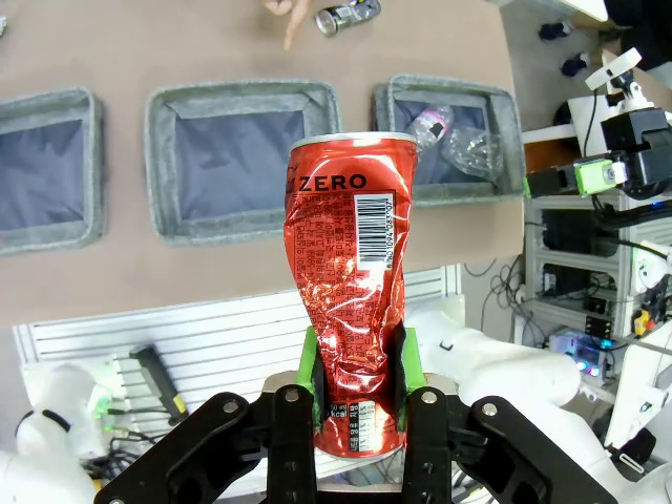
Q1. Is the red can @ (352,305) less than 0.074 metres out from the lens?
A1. no

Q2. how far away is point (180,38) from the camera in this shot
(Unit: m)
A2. I'd say 0.515 metres.

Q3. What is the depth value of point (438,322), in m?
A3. About 0.811 metres.

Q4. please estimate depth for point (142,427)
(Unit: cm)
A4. The depth is 67.8 centimetres.

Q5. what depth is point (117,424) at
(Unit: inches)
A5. Depth: 24.9 inches.

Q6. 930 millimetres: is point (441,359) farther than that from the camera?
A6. no

